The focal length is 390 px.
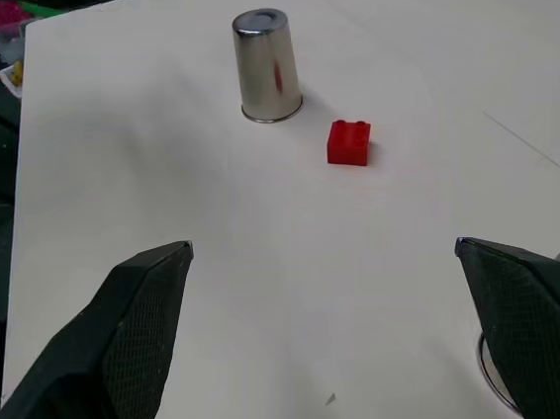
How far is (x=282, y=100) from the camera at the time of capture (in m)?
0.353

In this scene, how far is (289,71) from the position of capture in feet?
1.128

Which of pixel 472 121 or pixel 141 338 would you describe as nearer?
pixel 141 338

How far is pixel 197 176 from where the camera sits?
0.320 meters

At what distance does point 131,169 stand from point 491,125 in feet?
1.004

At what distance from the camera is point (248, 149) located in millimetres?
334

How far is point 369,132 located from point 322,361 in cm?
17.6

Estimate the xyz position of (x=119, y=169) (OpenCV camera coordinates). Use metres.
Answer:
(-0.139, -0.035, 0.339)

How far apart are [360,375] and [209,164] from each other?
0.671ft

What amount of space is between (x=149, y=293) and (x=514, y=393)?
7.5 centimetres

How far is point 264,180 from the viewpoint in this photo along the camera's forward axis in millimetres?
307

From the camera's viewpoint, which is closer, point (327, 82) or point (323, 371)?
point (323, 371)

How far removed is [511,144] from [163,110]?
31.4 cm

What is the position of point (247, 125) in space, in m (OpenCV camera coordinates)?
(-0.029, -0.076, 0.358)

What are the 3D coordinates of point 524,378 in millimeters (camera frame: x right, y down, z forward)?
(47, 33, 73)

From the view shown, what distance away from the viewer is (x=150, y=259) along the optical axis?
8.3 centimetres

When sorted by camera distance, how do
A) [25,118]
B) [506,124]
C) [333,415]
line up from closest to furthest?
1. [333,415]
2. [506,124]
3. [25,118]

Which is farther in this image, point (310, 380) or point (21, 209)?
point (21, 209)

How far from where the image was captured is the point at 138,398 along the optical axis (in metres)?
0.066

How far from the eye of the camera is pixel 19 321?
25.5 centimetres

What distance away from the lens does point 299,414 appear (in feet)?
0.628

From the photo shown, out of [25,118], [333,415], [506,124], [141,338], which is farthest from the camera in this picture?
[25,118]

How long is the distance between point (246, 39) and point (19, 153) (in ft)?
0.810
